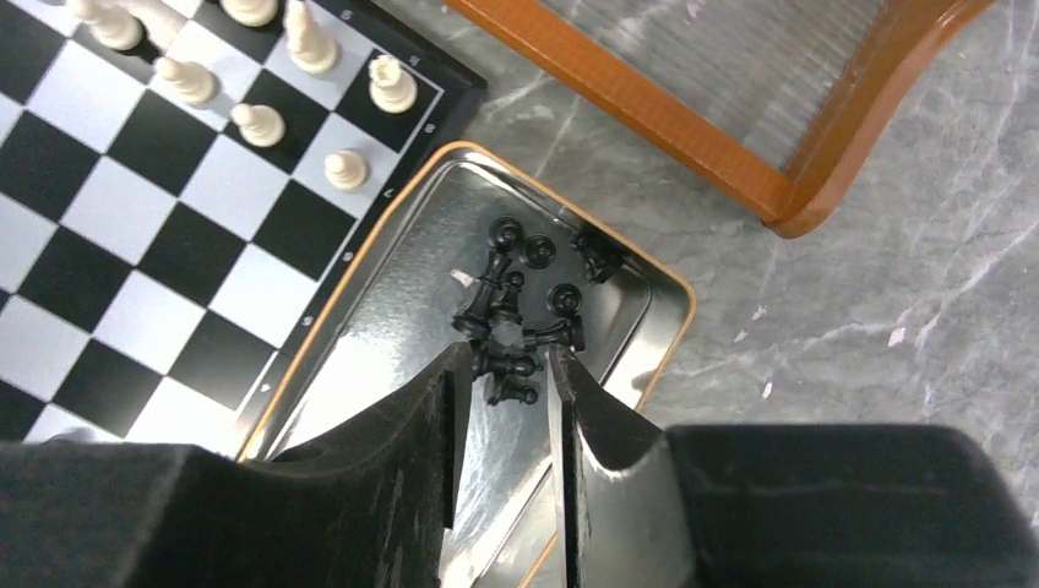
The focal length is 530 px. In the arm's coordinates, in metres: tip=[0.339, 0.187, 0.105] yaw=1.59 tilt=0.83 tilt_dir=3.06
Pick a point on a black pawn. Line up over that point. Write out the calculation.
Black pawn: at (506, 305)
Where the gripper would land: (494, 323)
Gap right in the picture ≈ 0.005 m
Gap up in the picture ≈ 0.008 m
Picture right, in the arm's axes = (cos(yaw), sin(yaw)) = (cos(1.59), sin(1.59)) = (-0.019, 1.000)
Picture up, in the arm's axes = (-sin(yaw), cos(yaw)) = (-1.000, -0.019)
Move = gap right * picture right + gap up * picture up = 0.005 * (-0.019, 1.000) + 0.008 * (-1.000, -0.019) = (-0.008, 0.005) m
Target = tip + move = (0.339, 0.187) + (-0.008, 0.005) = (0.331, 0.192) m
Distance to move = sqrt((-0.008)^2 + 0.005^2) = 0.009 m
Lined up already (within 0.02 m)? 0.009 < 0.02, so yes
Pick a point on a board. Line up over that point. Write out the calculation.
Board: at (181, 233)
Where the gripper would land: (494, 323)
Gap right in the picture ≈ -0.126 m
Gap up in the picture ≈ 0.038 m
Picture right, in the arm's axes = (cos(yaw), sin(yaw)) = (cos(1.59), sin(1.59)) = (-0.019, 1.000)
Picture up, in the arm's axes = (-sin(yaw), cos(yaw)) = (-1.000, -0.019)
Move = gap right * picture right + gap up * picture up = -0.126 * (-0.019, 1.000) + 0.038 * (-1.000, -0.019) = (-0.036, -0.127) m
Target = tip + move = (0.339, 0.187) + (-0.036, -0.127) = (0.303, 0.060) m
Distance to move = sqrt((-0.036)^2 + (-0.127)^2) = 0.132 m
Lined up already (within 0.02 m)? 0.132 >= 0.02, so no
